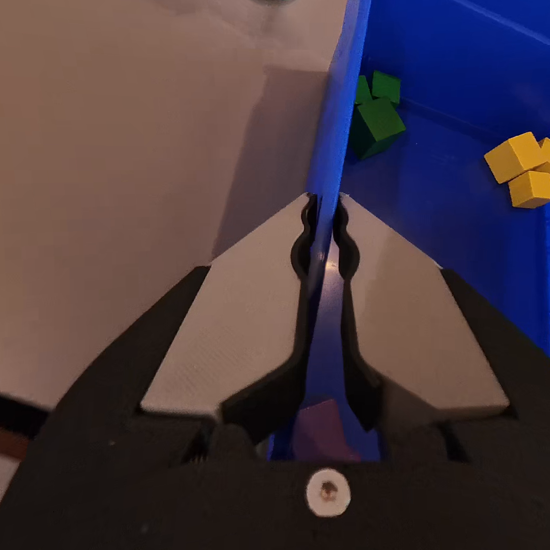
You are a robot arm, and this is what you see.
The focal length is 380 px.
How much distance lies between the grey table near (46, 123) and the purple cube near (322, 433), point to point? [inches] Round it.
8
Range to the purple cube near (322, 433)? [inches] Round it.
7
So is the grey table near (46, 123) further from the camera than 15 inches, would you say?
no
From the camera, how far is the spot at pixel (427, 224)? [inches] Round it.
9
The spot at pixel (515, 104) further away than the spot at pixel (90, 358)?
yes
